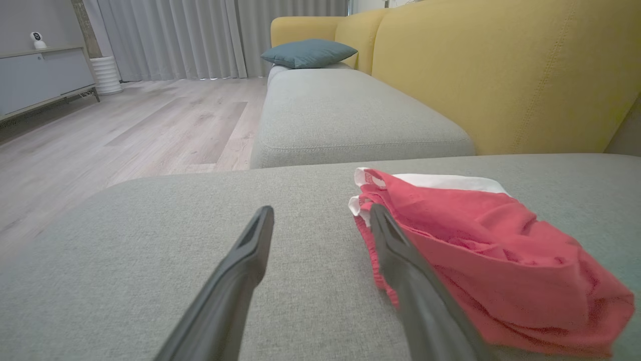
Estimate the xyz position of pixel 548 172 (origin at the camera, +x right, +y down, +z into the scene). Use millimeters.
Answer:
(342, -28, 353)

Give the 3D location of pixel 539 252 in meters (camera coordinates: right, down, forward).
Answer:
(0.138, 0.039, 0.148)

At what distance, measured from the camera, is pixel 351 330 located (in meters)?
0.168

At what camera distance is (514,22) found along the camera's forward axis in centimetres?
52.1

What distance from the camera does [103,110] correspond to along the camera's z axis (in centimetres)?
203.6

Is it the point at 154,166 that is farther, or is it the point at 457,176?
the point at 154,166

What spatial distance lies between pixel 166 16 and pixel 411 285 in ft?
13.231

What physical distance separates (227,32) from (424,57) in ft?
10.143

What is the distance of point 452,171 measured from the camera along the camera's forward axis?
1.178 ft

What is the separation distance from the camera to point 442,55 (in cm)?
77.5

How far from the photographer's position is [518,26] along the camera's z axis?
50.9cm

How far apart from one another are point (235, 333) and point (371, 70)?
166.2 centimetres

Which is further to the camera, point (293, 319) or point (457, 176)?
point (457, 176)

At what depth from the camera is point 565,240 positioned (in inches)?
6.23

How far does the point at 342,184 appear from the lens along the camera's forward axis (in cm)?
33.1

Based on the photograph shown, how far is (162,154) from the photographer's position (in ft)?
4.233

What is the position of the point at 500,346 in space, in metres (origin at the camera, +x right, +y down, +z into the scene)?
(0.116, 0.100, 0.151)

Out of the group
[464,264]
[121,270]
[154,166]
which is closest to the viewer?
[464,264]

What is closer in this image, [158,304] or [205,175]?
[158,304]

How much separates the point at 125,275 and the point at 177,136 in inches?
60.96

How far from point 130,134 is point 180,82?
197.6cm

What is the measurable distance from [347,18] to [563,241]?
2.437 m

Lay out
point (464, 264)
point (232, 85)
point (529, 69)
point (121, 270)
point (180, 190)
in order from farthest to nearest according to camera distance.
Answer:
point (232, 85)
point (529, 69)
point (180, 190)
point (121, 270)
point (464, 264)
